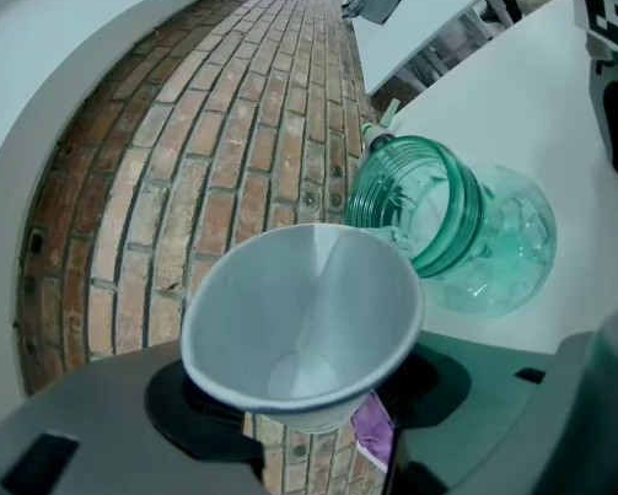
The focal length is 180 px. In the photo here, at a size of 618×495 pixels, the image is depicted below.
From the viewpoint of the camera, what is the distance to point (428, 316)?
26.0 cm

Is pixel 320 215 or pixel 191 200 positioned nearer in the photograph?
pixel 191 200

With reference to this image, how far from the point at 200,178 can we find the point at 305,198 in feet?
0.65

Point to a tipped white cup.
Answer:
[311,317]

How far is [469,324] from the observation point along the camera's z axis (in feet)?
0.66

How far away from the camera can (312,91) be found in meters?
0.42

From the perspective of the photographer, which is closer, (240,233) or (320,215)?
(240,233)

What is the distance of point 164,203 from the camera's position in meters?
0.25

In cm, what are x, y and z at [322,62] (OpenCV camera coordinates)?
(5.0, -64.8, 47.5)

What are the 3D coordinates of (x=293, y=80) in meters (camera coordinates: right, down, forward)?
(-0.044, -0.464, 0.403)

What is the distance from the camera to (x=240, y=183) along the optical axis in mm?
312

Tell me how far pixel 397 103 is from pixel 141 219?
0.51 meters

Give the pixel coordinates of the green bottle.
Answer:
(457,230)

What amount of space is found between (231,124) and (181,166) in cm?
13.6

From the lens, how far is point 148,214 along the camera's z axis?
24.1 cm

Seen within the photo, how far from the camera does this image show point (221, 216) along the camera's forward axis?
0.956 ft

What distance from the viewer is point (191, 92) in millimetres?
285

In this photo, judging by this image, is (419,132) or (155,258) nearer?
(155,258)

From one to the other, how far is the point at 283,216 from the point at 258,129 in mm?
201
